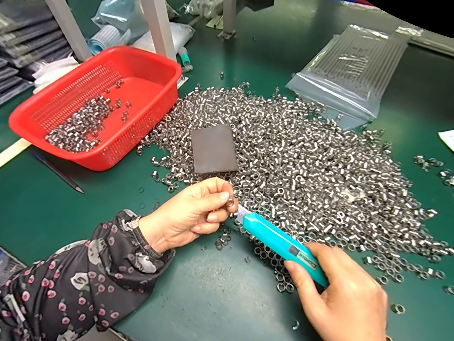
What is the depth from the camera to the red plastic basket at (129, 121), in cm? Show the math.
Edges: (42, 150), (175, 62)
Actual span parallel to the image plane ≈ 32.2 cm
Apparent span = √((175 - 42)² + (150 - 62)²) = 159 px
Focal length ≈ 220 px
Distance from the camera = focal length × actual span / apparent span = 220 × 32.2 / 159 = 44.6 cm
